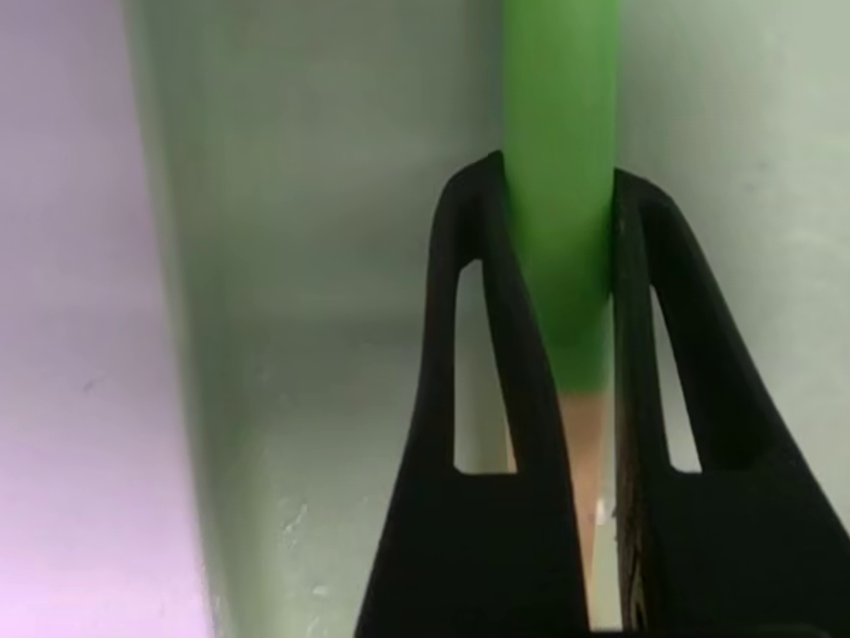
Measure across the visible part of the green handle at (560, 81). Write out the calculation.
Real span ≈ 1.4 cm
Edges: (504, 81), (616, 82)
Apparent span = √((616 − 504)² + (82 − 81)²) = 112 px
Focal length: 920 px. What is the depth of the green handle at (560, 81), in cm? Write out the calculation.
Depth = focal length × real span ÷ apparent span = 920 × 1.4 ÷ 112 = 11.5 cm
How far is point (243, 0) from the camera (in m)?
0.124
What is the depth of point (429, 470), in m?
0.083
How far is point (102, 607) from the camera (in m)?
0.155
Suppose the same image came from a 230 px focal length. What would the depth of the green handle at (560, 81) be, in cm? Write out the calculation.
Depth = focal length × real span ÷ apparent span = 230 × 1.4 ÷ 112 = 2.9 cm
